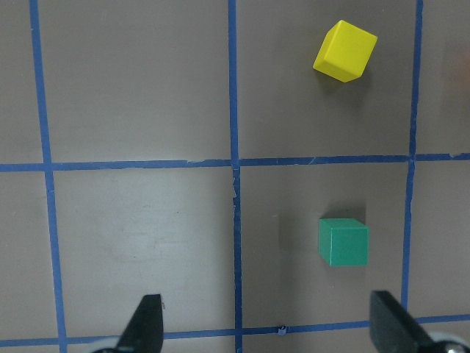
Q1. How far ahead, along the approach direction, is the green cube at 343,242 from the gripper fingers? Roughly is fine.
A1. about 26 cm

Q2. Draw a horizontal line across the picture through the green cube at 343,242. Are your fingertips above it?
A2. no

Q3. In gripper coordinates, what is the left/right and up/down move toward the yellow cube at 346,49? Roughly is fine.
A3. 11 cm to the right, then 18 cm up

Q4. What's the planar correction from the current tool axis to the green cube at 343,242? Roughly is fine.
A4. 12 cm to the right, then 5 cm down

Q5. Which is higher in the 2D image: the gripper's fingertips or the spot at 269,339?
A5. the gripper's fingertips

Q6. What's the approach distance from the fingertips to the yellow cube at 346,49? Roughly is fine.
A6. about 26 cm

